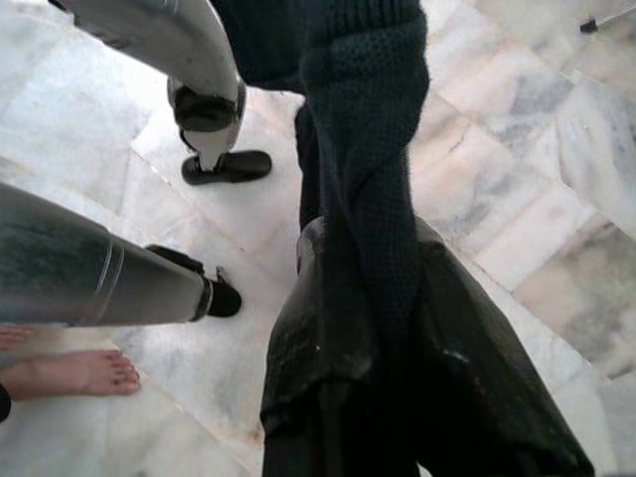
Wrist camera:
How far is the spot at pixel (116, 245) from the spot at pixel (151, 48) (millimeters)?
Best guess: 182 millimeters.
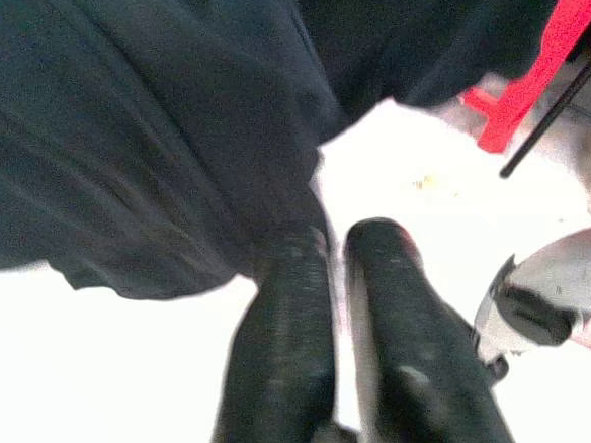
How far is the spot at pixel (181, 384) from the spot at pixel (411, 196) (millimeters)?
Best guess: 597 millimeters.
